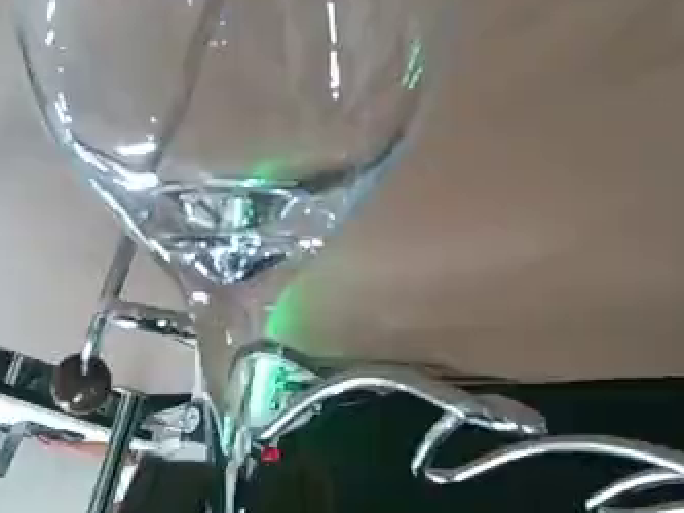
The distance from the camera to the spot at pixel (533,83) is 463 mm.
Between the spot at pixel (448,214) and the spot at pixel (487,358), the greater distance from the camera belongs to the spot at pixel (487,358).
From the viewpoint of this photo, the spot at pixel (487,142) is 530 mm away.
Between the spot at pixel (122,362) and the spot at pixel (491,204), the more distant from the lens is the spot at pixel (122,362).
